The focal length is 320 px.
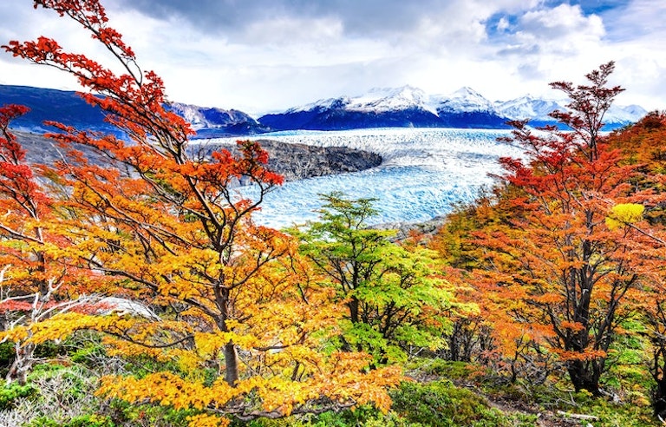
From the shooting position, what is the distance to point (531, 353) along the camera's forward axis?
10617 millimetres

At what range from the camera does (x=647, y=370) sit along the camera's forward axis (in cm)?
853

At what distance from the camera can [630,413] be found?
6.77 metres

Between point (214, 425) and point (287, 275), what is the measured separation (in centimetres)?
248

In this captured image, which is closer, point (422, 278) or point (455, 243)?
point (422, 278)

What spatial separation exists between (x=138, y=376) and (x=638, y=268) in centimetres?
1064

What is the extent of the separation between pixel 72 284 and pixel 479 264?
548 inches

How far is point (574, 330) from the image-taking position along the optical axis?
766 centimetres

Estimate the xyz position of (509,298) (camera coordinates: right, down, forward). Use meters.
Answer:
(4.83, 2.34, 8.78)

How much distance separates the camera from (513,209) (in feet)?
51.3

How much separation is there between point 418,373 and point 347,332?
5.17 meters

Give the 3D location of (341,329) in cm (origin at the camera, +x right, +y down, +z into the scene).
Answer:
(19, 263, 728)

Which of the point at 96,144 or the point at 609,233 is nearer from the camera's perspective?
the point at 96,144

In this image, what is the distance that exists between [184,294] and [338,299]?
380 cm

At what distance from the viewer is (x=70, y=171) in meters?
4.30

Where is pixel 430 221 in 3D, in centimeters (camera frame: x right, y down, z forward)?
(760, 64, 2498)

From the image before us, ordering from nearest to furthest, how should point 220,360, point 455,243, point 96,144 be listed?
point 96,144
point 220,360
point 455,243

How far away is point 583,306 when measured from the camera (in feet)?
25.2

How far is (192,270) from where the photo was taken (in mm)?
5453

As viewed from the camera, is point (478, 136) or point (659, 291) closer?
point (659, 291)

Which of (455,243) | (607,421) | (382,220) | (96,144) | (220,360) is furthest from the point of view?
(382,220)

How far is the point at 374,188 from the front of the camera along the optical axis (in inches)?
1481

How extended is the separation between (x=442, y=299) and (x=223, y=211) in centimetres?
492
